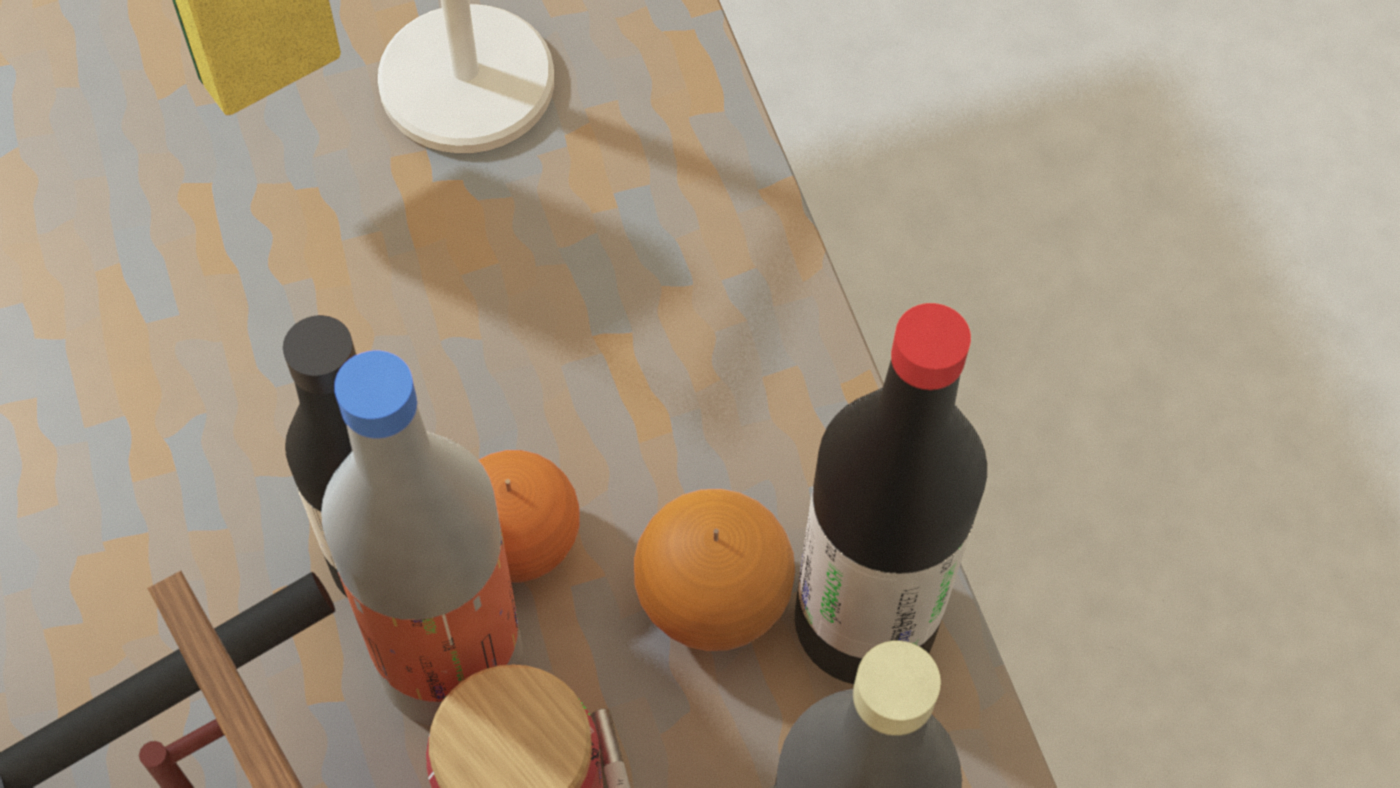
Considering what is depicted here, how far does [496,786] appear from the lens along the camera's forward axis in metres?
0.892

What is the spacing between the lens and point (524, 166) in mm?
1172

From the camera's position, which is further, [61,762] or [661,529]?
[661,529]

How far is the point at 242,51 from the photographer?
1.043 metres

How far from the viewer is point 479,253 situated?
1.143m

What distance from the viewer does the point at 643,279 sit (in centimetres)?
113.6

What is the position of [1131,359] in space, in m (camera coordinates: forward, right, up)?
(2.035, 0.448, 0.036)

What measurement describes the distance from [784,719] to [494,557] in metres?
0.212

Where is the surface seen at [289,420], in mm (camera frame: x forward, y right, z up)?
(1090, -228, -15)

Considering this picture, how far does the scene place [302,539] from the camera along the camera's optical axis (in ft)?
3.465

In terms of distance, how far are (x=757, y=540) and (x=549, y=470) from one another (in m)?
0.117

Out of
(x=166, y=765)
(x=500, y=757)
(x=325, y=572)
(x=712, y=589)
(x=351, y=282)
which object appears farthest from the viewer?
(x=351, y=282)

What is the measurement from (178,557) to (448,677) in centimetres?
19.7

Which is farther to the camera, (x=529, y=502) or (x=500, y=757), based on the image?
(x=529, y=502)

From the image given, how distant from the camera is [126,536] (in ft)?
3.463

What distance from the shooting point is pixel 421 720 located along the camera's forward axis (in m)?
1.004

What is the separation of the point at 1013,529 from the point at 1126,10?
0.677m
